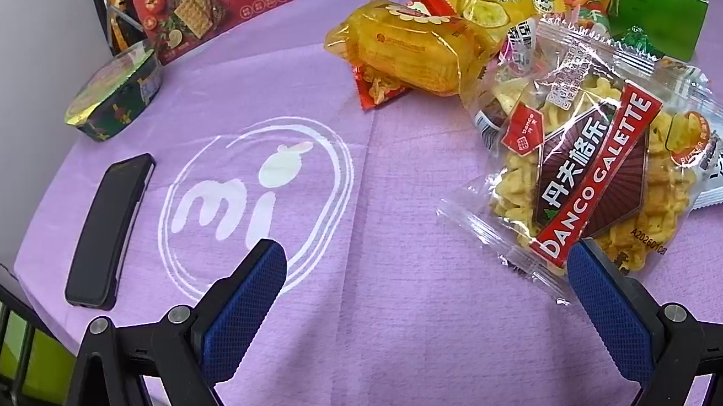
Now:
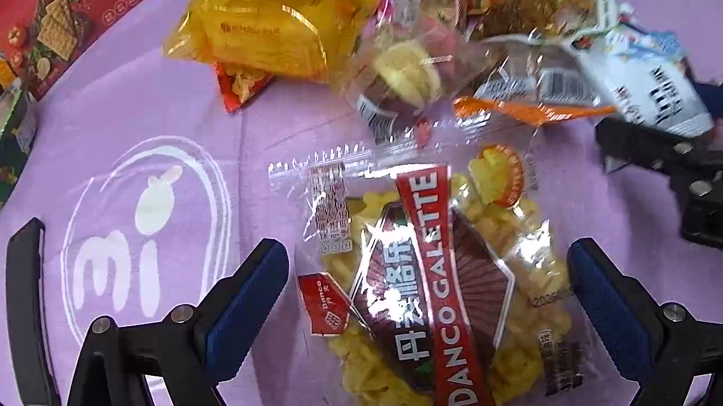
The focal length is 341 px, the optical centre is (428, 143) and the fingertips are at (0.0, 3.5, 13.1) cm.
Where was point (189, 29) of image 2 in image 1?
[347, 33]
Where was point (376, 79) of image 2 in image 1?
[493, 101]
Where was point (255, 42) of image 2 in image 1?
[404, 54]
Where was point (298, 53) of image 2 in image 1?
[436, 71]
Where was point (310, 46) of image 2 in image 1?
[448, 67]
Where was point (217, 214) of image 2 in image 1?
[340, 182]
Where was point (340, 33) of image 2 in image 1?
[469, 63]
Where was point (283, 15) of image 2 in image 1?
[430, 38]
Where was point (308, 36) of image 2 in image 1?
[448, 58]
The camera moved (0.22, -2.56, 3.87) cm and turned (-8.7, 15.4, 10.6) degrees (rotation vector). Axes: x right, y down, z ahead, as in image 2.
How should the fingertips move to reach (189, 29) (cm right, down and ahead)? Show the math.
In image 1: (347, 33)
Lens distortion: too large to triangulate
Estimated depth ≈ 12.8 cm
Right of the camera ≈ -11.5 cm
Down from the camera ≈ -5.5 cm
From the fingertips = (right, down, depth) - fingertips = (-11.5, -5.5, 12.8) - (0.0, 3.5, 13.1) = (-11.5, -9.0, -0.3) cm
Would the fingertips close on that exact spot? no
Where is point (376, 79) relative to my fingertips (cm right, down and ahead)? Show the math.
In image 1: (493, 101)
Lens distortion: small
With the camera's turn undone = (493, 101) rotated by (8.7, -15.4, -10.6) degrees = (388, 45)
Disparity in y = 45 - 79 = -34 px
Pixels from centre = 45 - 143 = -98 px
Depth = (focal length · move down - pixels from centre · move ahead) / disparity = (341 · (-2.56) - (-98) · 3.87) / (-34) = (-872.96 - (-379.26)) / (-34) = -493.7 / (-34) = 14.5 cm
Right of the camera = (x - centre x) · depth / focal length = (376 - 428) · 14.5 / 341 = -2.2 cm
Down from the camera = (y - centre y) · depth / focal length = (79 - 143) · 14.5 / 341 = -2.7 cm
From the fingertips = (right, down, depth) - fingertips = (-2.2, -2.7, 14.5) - (0.0, 3.5, 13.1) = (-2.2, -6.2, 1.4) cm
Would the fingertips close on that exact spot? no
